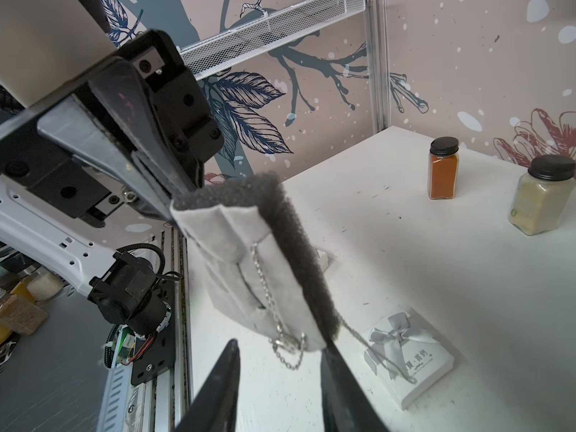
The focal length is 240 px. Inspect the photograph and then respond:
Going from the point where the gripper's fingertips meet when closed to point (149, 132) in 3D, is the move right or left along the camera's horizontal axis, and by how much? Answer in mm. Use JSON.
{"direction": "left", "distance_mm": 53}

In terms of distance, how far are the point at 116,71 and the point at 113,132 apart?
2.8 centimetres

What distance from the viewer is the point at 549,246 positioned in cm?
36.9

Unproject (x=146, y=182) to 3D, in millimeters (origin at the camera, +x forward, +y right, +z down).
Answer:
(89, -53, -12)

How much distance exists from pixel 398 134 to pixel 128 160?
2.550 ft

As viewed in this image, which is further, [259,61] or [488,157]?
[259,61]

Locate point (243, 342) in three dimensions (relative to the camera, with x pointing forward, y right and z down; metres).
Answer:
(0.392, -0.073, 0.191)

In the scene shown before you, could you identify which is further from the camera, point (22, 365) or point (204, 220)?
point (22, 365)

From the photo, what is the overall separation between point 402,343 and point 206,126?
30.4cm

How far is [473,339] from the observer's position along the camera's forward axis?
311mm

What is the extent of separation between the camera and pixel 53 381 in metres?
0.43

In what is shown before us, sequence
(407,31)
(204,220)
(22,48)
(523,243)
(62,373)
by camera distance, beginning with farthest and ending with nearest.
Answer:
(407,31)
(62,373)
(523,243)
(22,48)
(204,220)

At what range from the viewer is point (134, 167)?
0.09 m

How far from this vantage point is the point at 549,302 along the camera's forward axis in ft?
1.04

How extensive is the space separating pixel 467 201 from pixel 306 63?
503 mm

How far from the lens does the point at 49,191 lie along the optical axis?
11.9 cm

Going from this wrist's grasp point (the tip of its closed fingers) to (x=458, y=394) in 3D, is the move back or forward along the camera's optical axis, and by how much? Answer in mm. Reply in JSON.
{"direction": "forward", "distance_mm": 182}

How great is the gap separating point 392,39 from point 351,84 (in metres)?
0.14

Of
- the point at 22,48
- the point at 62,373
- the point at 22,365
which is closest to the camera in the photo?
the point at 22,48

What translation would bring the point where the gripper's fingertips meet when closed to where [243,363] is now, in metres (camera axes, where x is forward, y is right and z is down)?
(0.272, -0.065, 0.159)

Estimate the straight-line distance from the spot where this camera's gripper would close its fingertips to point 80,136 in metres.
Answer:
0.12

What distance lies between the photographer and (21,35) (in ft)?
0.32

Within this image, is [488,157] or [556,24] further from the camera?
[488,157]

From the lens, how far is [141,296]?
1.312ft

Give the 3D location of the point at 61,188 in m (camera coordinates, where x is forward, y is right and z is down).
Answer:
(0.121, -0.118, -0.013)

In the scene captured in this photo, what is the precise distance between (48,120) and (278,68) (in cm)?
64.0

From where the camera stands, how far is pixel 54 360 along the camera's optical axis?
0.47 metres
